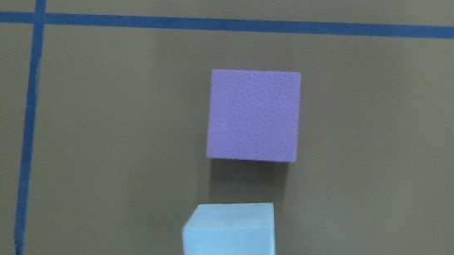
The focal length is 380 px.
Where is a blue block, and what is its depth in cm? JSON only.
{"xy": [230, 243], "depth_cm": 25.5}
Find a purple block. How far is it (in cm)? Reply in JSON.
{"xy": [255, 114], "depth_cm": 25.7}
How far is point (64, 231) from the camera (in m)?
0.328
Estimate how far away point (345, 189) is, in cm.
31.0
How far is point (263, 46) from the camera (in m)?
0.319
